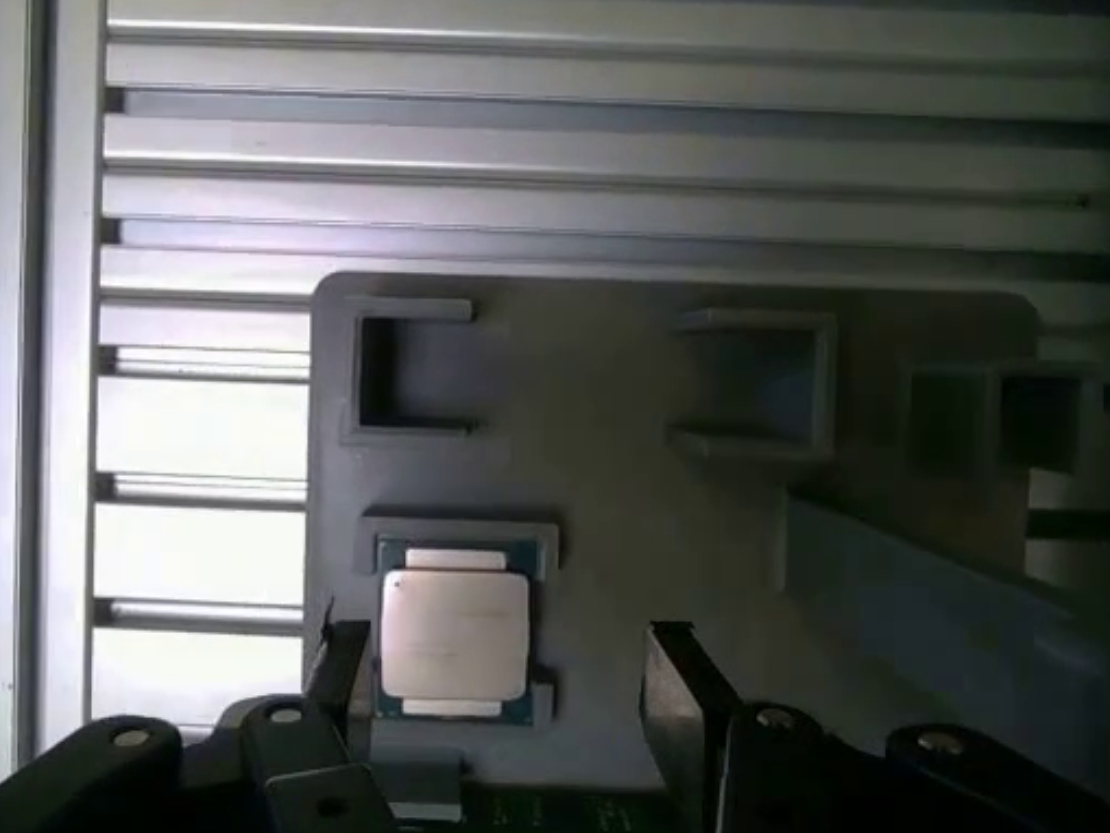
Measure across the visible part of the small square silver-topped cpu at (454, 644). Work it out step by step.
Physical size ~ 3.8 cm
Edges: (452, 701), (458, 570)
Size in the image = sqrt((458 - 452)**2 + (701 - 570)**2) = 131 px
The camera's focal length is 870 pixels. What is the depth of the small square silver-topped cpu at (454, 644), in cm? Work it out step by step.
Depth = focal length * physical size / size in the image = 870 * 3.8 / 131 = 25.2 cm
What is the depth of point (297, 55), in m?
0.261
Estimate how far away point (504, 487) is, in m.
0.259
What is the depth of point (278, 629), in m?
0.270
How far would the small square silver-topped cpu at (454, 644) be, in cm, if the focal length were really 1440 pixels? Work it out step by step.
Depth = focal length * physical size / size in the image = 1440 * 3.8 / 131 = 41.8 cm
